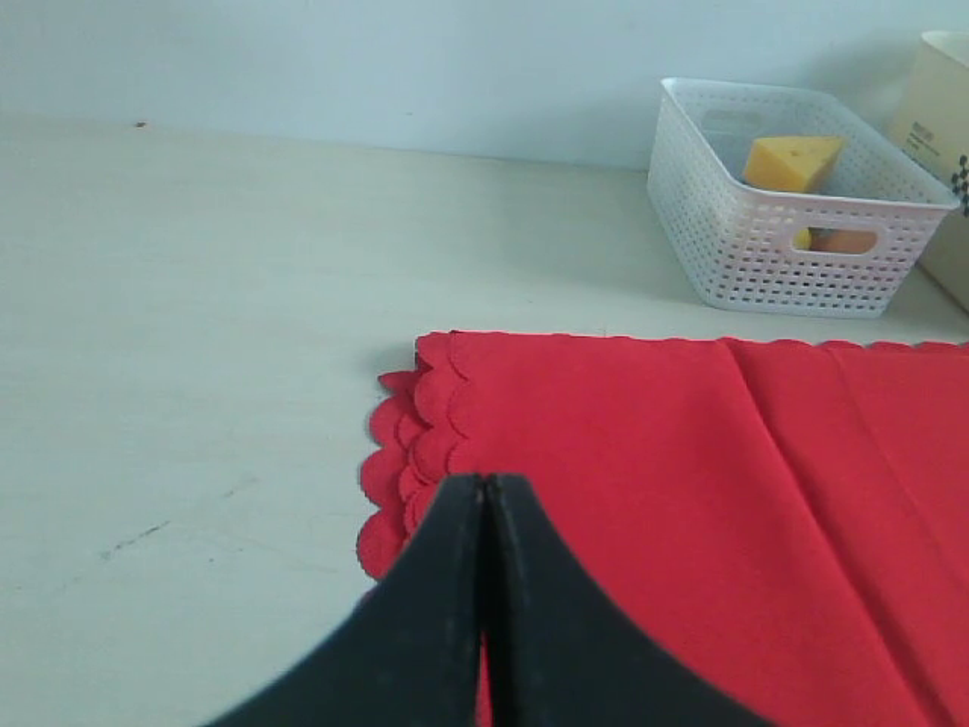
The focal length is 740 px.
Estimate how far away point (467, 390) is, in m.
0.393
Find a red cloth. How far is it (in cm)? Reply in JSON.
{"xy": [762, 499], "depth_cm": 35.2}
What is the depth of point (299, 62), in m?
0.616
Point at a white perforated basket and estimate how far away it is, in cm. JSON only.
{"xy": [732, 230], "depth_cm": 46.4}
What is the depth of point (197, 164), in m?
0.594
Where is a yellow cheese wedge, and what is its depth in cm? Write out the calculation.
Pixel: (782, 162)
Edge pixels: (747, 165), (835, 165)
Size in the image = 835 - 747 = 88 px
Real size: about 6.0 cm
Depth = focal length * real size / size in the image = 740 * 6.0 / 88 = 50.5 cm
